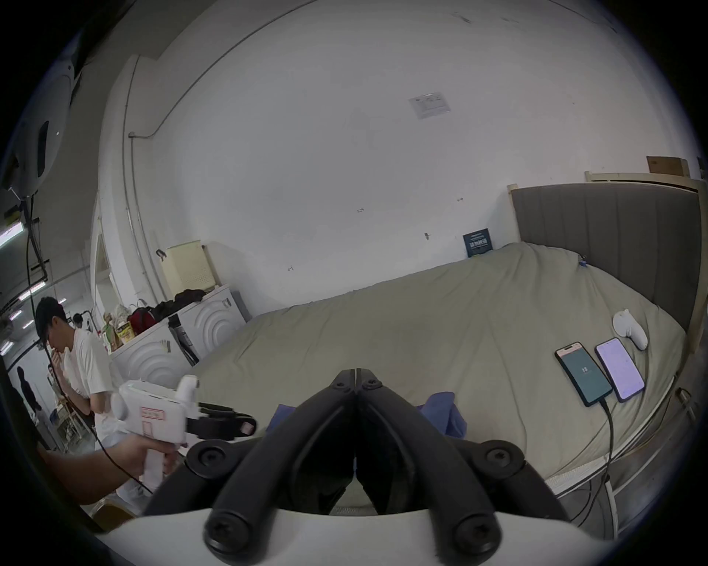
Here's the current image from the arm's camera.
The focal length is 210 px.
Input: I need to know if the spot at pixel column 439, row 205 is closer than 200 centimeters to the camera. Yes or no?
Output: Yes
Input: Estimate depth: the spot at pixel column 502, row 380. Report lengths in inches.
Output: Roughly 13.1 inches.
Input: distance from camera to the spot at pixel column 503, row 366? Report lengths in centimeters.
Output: Roughly 36.4 centimeters from the viewpoint.
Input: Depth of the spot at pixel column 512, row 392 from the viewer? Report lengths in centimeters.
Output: Close to 29.4 centimeters.
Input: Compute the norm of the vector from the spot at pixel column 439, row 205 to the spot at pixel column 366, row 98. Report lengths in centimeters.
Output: My estimate is 85.6 centimeters.
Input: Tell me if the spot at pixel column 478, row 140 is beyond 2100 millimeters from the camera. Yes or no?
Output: No
